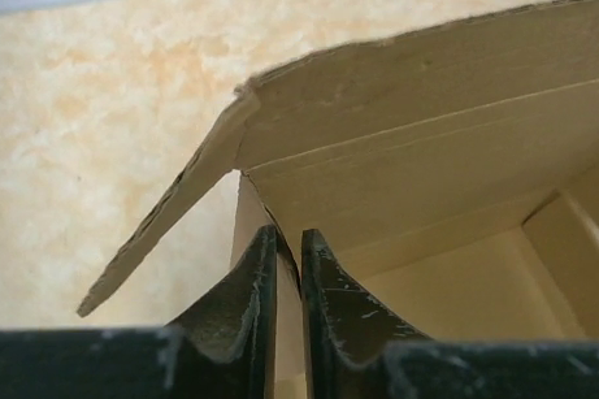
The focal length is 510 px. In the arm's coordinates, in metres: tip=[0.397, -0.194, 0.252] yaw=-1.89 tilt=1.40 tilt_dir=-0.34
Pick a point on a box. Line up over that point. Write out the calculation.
Box: at (478, 209)
Going straight down, the gripper lands at: (271, 375)
Gap right in the picture ≈ 0.128 m
Gap up in the picture ≈ 0.090 m
Picture right, in the arm's axes = (cos(yaw), sin(yaw)) = (cos(-1.89), sin(-1.89)) = (-0.314, -0.949)
Picture up, in the arm's axes = (-sin(yaw), cos(yaw)) = (0.949, -0.314)
Move = gap right · picture right + gap up · picture up = 0.128 · (-0.314, -0.949) + 0.090 · (0.949, -0.314) = (0.045, -0.150) m
Target = tip + move = (0.397, -0.194) + (0.045, -0.150) = (0.442, -0.344) m
Distance to move = √(0.045² + (-0.150)²) = 0.157 m
Already lined up (within 0.02 m)? 0.157 ≥ 0.02, so no
